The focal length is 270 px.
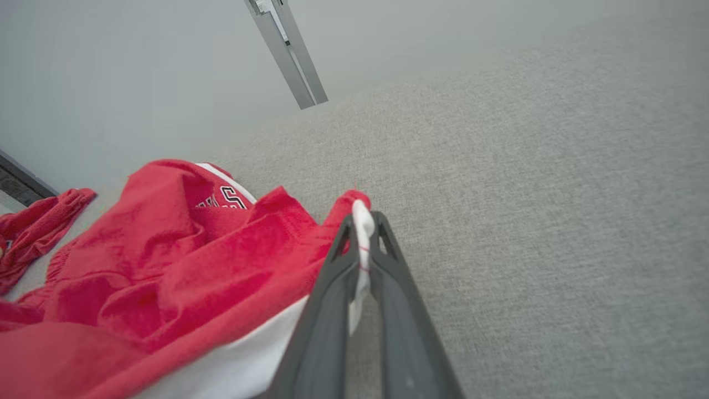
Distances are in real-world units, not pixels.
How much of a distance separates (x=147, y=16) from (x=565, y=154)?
2.586 ft

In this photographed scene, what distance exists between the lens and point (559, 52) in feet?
0.891

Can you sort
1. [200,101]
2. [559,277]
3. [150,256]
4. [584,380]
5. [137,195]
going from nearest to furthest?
[584,380] → [559,277] → [150,256] → [137,195] → [200,101]

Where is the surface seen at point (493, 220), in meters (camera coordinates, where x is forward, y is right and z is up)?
(0.161, 0.081, -0.013)

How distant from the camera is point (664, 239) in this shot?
0.125 metres

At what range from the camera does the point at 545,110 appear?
21.2 cm

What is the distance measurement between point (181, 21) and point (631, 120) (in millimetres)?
756

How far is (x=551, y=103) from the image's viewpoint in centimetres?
21.6

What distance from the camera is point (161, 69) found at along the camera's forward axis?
2.105ft

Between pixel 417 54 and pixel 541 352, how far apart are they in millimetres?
630

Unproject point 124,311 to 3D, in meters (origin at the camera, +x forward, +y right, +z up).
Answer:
(0.139, -0.120, -0.059)

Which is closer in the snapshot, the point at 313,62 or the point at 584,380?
the point at 584,380

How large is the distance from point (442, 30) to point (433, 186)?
532 mm

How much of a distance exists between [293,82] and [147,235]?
1.908 feet

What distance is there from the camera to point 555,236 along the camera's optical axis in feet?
0.472

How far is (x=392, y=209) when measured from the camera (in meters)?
0.190

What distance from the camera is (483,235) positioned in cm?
15.7

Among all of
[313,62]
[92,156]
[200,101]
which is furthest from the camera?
[92,156]

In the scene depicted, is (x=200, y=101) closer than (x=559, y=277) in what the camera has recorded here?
No

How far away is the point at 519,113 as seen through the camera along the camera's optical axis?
0.218 metres

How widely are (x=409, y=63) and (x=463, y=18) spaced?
13.5 centimetres

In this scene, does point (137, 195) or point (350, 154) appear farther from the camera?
point (350, 154)

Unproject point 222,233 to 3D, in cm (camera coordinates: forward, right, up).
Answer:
(18.2, -8.8, -2.3)
